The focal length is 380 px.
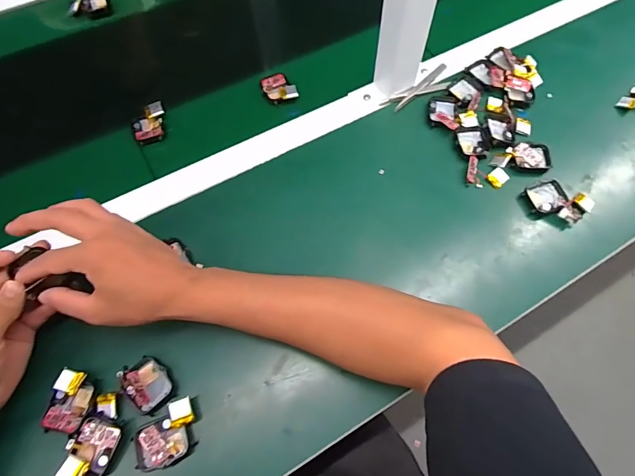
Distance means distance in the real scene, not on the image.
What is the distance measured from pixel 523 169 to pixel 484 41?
21.5 cm

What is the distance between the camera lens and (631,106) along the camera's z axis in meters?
0.47

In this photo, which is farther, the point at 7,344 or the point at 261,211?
the point at 261,211

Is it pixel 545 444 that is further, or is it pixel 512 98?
pixel 512 98

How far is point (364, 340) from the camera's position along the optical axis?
0.31m

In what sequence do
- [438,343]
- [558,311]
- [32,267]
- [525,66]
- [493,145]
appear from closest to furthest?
[438,343]
[32,267]
[493,145]
[525,66]
[558,311]

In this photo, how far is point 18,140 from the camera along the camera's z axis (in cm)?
98.6

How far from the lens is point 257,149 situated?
47.3cm

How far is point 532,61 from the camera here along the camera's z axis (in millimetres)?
499

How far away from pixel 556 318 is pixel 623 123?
720 millimetres

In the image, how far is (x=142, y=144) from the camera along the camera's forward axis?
0.47 metres

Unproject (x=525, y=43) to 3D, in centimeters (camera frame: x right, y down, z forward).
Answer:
(28.9, -27.0, 51.6)

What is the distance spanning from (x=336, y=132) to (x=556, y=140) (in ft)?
0.94

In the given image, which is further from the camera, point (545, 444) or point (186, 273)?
point (186, 273)

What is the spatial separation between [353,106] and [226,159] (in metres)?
0.17

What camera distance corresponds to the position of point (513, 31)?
534mm

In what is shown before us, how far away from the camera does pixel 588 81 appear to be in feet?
1.62

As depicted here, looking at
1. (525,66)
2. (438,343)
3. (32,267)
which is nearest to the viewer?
(438,343)

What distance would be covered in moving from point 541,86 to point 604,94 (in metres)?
0.08

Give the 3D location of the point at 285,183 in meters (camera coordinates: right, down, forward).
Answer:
(-0.037, -0.065, 0.460)

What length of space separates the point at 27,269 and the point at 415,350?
32.1cm

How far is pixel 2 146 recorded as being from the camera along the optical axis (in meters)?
0.98

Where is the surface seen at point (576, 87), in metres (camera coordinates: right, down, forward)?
(0.344, -0.200, 0.492)
